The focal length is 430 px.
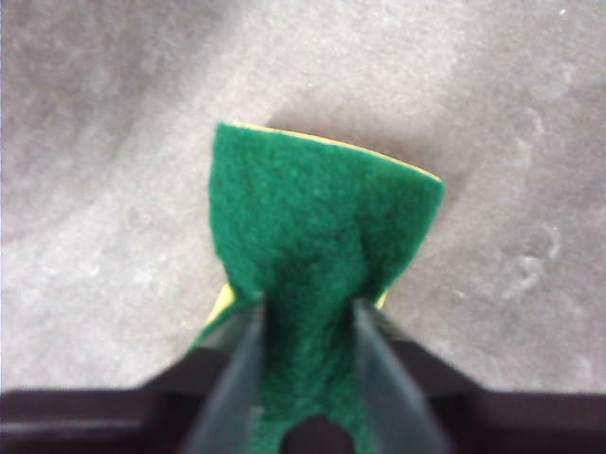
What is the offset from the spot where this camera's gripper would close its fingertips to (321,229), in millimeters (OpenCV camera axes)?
(3, -25, -9)

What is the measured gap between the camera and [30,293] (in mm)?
164

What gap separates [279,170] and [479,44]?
0.085 metres

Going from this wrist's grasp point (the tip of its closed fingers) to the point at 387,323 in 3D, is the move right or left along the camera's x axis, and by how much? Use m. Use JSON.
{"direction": "right", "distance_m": 0.020}

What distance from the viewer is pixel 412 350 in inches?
3.83

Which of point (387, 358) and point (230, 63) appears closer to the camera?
point (387, 358)

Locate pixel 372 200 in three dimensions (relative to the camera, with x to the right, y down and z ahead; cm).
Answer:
(1.8, -0.8, 12.7)

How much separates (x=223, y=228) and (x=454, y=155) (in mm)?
83

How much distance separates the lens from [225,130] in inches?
5.40

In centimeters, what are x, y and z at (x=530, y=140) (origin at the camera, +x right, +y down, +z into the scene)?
(7.5, -2.9, 14.7)

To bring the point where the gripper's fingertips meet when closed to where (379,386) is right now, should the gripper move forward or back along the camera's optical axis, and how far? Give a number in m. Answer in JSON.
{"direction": "back", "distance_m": 0.040}

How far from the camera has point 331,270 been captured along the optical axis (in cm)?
12.5

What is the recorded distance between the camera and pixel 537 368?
147mm

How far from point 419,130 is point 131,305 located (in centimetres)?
12.3

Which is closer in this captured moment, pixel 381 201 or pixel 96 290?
pixel 381 201

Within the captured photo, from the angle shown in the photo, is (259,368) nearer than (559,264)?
Yes

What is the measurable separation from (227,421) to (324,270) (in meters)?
0.054

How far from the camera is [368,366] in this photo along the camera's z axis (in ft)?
0.332

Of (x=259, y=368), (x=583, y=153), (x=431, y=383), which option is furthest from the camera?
(x=583, y=153)

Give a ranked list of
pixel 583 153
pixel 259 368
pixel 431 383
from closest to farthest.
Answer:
pixel 431 383
pixel 259 368
pixel 583 153

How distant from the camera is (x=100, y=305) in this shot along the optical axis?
0.162 meters

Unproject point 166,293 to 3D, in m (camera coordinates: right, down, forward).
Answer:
(-0.054, 0.025, 0.159)

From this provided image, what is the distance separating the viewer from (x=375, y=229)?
12.8 cm

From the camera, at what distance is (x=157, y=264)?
0.523ft

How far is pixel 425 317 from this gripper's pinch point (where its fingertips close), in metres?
0.044

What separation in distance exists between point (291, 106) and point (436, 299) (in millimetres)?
86

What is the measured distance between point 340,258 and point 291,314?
0.022m
